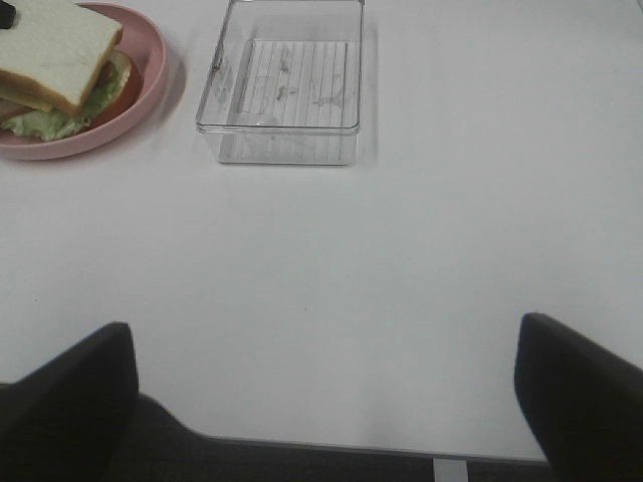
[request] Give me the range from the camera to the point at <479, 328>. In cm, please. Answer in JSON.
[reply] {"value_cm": 34.1}
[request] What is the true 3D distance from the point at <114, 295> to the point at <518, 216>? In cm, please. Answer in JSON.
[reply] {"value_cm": 31.0}
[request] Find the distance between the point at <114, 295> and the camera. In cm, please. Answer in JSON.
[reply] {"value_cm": 36.9}
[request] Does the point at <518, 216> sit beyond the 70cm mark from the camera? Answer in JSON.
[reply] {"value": false}
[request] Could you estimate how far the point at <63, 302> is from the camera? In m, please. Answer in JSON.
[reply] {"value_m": 0.368}
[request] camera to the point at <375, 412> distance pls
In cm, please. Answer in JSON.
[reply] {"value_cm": 31.4}
